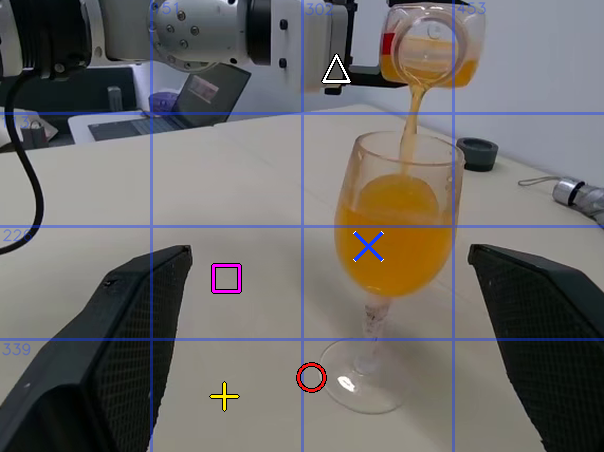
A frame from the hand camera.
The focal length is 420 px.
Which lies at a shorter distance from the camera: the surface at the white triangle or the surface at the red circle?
the surface at the white triangle
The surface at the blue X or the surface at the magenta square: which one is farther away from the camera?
the surface at the magenta square
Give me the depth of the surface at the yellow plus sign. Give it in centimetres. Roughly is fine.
approx. 28 cm
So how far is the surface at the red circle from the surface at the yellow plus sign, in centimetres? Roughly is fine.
approx. 6 cm
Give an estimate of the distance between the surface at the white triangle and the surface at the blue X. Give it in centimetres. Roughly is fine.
approx. 11 cm
